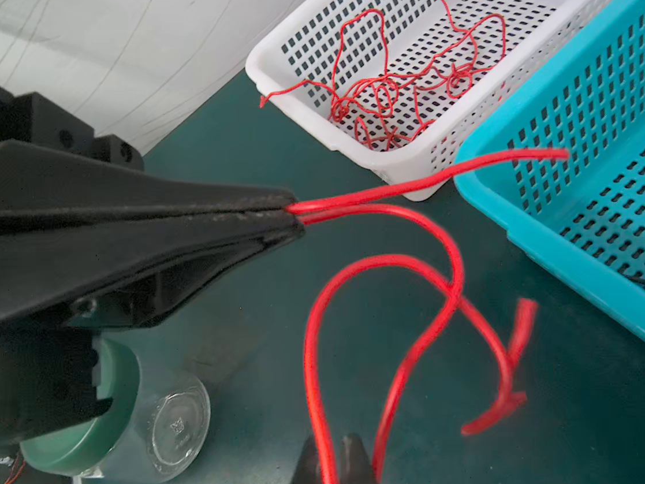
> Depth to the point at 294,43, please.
Somewhere near 17 in.
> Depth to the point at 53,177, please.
Somewhere near 4 in.
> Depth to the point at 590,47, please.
Somewhere near 10 in.
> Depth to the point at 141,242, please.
Somewhere near 4 in.
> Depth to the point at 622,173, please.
Somewhere near 12 in.
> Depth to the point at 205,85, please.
Somewhere near 26 in.
